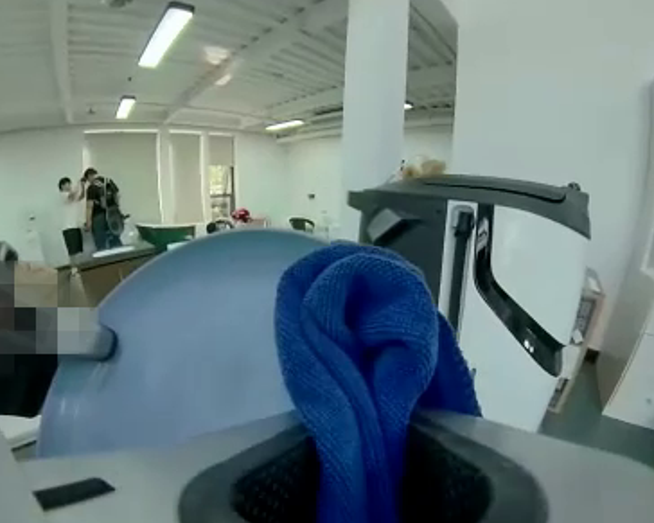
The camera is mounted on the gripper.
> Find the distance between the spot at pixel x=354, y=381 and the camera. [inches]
Depth: 3.2 inches.
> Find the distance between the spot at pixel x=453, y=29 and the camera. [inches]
Depth: 63.5 inches.
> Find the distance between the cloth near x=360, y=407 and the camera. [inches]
Depth: 3.1 inches.
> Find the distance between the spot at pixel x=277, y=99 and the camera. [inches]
Depth: 166.6 inches.
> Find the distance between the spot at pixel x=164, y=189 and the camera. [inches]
Depth: 193.1 inches.
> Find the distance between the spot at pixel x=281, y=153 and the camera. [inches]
Depth: 216.1 inches.
